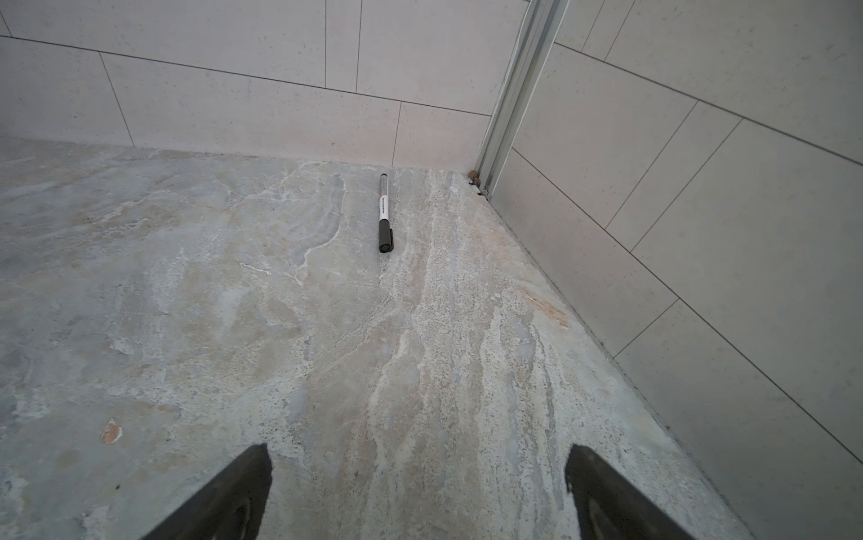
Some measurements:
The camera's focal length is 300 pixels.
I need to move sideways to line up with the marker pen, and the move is 39 millimetres to the left.
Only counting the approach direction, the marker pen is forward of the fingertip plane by 222 millimetres.
